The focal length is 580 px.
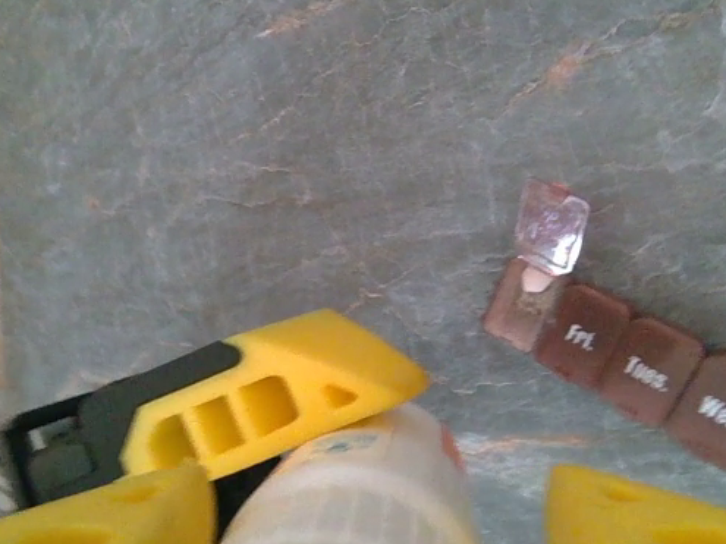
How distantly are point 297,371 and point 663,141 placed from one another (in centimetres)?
19.1

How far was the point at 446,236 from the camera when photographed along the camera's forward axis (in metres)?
0.289

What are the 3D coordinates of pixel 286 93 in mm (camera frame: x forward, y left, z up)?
(338, 45, 105)

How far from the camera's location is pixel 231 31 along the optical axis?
1.176 feet

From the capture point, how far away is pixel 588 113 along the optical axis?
244mm

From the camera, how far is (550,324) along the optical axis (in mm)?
242

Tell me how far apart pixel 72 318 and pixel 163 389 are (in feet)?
1.448

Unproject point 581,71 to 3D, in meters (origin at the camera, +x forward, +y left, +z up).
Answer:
(0.243, -0.094, 0.086)

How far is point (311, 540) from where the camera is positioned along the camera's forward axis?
6.8 cm

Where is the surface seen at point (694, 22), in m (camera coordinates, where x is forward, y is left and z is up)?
(0.218, -0.128, 0.097)

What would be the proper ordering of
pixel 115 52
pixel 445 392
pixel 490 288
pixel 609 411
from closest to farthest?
pixel 609 411
pixel 490 288
pixel 445 392
pixel 115 52

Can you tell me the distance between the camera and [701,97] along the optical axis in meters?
0.219

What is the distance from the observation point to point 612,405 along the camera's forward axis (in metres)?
0.230

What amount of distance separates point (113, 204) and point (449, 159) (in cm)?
29.0

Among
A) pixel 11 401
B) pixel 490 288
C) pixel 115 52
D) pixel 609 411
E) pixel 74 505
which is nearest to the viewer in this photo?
pixel 74 505

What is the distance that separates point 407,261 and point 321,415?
19.7 centimetres

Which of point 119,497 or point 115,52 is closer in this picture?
point 119,497

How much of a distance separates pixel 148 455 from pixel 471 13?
239mm

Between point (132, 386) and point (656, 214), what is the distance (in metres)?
0.209

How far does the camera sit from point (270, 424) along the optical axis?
0.382 ft

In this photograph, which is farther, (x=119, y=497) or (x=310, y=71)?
(x=310, y=71)

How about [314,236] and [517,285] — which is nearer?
[517,285]

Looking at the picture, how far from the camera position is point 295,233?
0.346 m
